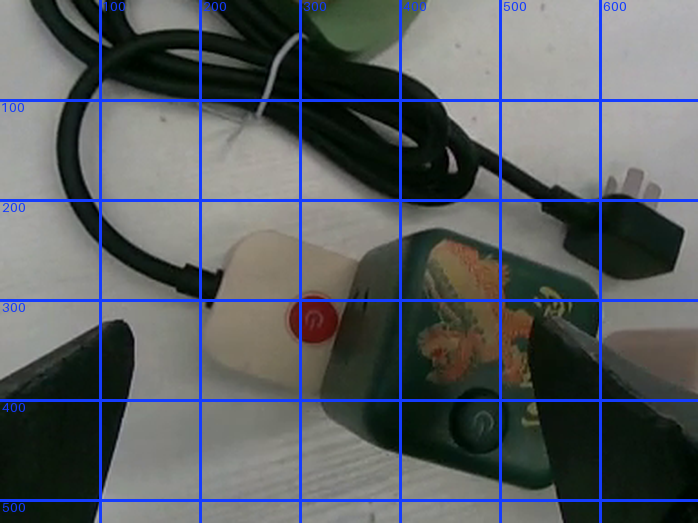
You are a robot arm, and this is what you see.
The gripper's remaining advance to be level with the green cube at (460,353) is 10 mm.
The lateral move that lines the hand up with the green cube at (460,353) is 30 mm right.
